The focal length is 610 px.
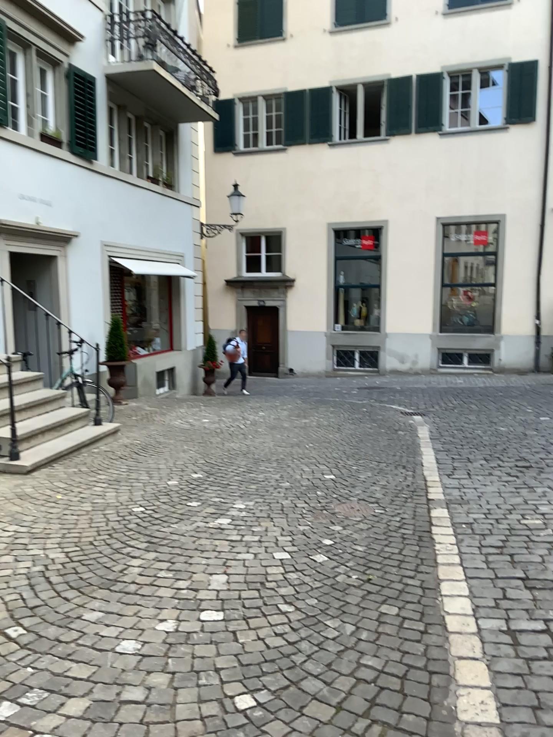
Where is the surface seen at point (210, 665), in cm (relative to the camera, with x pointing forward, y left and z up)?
(252, 28, -123)

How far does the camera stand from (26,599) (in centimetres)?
312

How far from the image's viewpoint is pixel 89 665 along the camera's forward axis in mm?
2518

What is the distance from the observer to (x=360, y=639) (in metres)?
2.76

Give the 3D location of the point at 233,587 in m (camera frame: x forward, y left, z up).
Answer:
(3.26, 0.24, -1.18)

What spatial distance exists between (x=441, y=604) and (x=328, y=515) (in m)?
1.48

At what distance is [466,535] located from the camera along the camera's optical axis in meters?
4.06

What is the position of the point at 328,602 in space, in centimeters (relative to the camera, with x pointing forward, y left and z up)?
(312, -26, -120)

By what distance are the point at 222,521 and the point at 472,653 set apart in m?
2.12

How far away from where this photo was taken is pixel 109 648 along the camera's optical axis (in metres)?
2.65

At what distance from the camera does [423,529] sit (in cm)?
419

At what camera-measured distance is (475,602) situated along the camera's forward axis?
10.2ft

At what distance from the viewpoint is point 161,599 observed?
312 cm

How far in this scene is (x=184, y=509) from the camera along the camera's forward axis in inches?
181
